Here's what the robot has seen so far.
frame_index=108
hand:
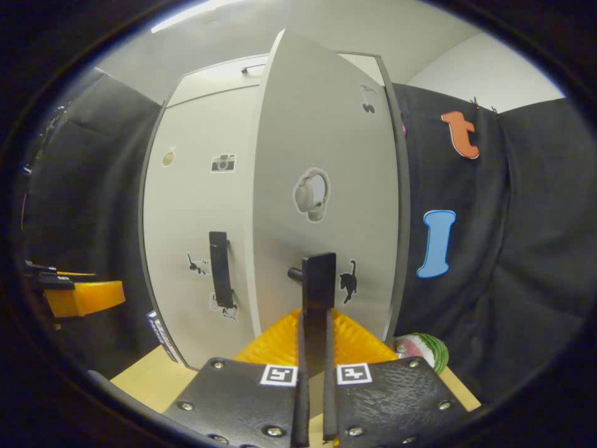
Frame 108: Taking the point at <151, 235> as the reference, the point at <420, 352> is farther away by 82 millimetres.
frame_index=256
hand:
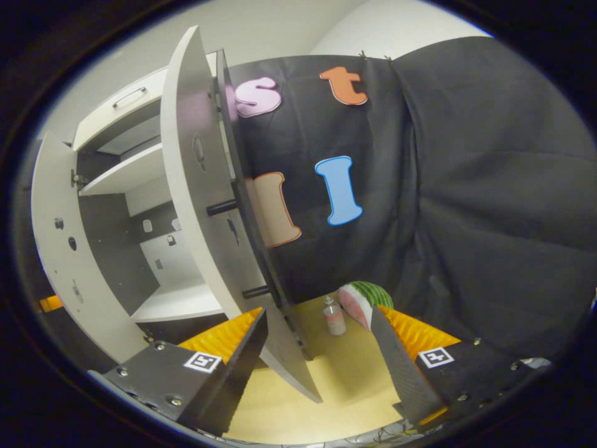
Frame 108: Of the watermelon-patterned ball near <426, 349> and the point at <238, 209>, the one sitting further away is the watermelon-patterned ball near <426, 349>.
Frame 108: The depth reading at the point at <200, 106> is 330 millimetres.
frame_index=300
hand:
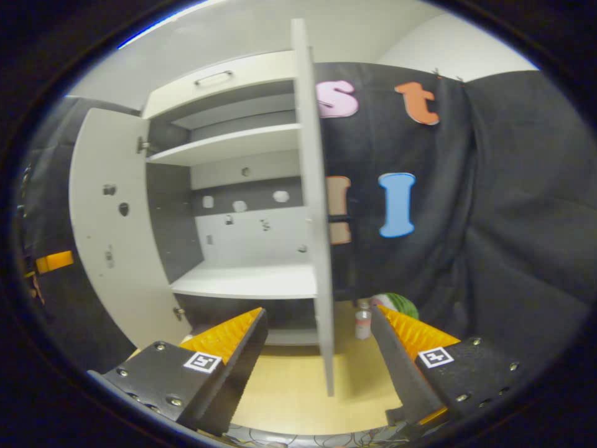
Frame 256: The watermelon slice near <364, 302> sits 569 millimetres from the camera.
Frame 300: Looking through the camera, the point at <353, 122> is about 666 millimetres away.
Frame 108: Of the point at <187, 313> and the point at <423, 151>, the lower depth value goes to the point at <187, 313>.
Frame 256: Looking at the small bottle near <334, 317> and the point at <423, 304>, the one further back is the point at <423, 304>.
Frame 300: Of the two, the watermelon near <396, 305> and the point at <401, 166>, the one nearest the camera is the watermelon near <396, 305>.
